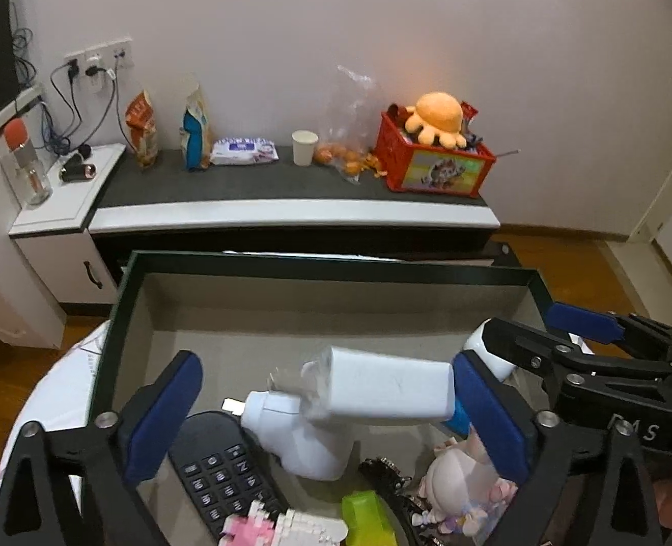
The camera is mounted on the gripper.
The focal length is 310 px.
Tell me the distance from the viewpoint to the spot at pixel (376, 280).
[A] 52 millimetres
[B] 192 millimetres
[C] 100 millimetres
B
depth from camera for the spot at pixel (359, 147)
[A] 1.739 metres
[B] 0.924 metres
B
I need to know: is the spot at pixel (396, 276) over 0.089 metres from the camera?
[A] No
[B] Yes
B
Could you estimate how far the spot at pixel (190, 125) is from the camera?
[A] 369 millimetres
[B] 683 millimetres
B
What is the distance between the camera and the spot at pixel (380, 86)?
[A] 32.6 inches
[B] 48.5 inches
A
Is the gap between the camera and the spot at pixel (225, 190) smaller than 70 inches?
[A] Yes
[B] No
A
